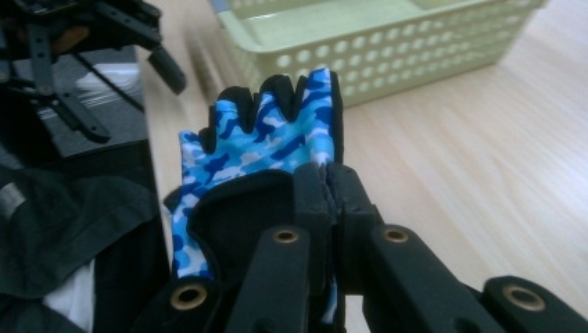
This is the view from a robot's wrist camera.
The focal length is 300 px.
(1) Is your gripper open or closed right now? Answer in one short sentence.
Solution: My gripper is closed, with its jaws together on the item in front of me.
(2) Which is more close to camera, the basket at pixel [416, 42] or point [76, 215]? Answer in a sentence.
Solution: It's the basket at pixel [416, 42].
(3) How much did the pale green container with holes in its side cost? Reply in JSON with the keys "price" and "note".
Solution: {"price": null, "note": "The photo doesn't show what it cost, so I can't tell."}
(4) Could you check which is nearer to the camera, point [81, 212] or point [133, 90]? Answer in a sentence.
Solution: Point [81, 212] is closer to the camera.
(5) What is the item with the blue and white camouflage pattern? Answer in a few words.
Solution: A fingerless glove
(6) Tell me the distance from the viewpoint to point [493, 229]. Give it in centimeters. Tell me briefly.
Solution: Looks like 20.9 centimeters.
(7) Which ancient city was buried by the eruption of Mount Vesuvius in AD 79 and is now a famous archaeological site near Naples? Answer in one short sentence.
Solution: Pompeii was buried by that eruption.
